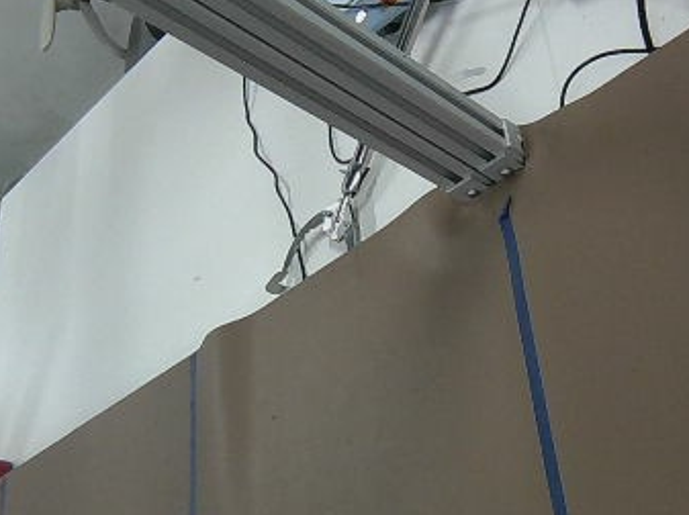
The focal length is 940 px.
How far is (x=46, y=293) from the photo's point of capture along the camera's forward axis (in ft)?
5.125

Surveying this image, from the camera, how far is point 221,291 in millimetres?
1163

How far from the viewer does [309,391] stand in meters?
0.798

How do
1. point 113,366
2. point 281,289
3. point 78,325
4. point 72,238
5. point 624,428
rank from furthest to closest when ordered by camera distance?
1. point 72,238
2. point 78,325
3. point 113,366
4. point 281,289
5. point 624,428

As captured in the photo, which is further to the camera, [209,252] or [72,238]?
[72,238]

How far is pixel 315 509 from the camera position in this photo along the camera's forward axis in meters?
0.743

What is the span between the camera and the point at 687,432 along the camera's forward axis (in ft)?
1.707

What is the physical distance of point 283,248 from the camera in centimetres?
109.3

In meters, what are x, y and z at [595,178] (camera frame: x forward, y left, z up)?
(0.635, -0.171, 0.054)

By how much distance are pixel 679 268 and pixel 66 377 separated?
1.050 meters

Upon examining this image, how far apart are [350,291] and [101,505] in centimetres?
39.9

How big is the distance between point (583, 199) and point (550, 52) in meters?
0.272

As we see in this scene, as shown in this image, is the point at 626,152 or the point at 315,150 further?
the point at 315,150

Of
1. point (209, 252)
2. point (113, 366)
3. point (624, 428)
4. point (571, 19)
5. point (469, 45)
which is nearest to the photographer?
point (624, 428)

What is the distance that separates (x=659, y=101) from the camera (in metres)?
0.615

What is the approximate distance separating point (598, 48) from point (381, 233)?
0.252 metres

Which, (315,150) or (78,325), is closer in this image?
(315,150)

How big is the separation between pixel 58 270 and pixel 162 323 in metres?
0.378

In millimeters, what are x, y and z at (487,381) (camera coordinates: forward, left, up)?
(650, -99, -86)

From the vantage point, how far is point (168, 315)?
1.243m

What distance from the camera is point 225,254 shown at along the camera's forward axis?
1.186m

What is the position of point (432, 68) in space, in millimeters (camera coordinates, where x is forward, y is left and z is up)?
(991, -92, 196)

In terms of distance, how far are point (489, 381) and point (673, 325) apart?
0.145 meters
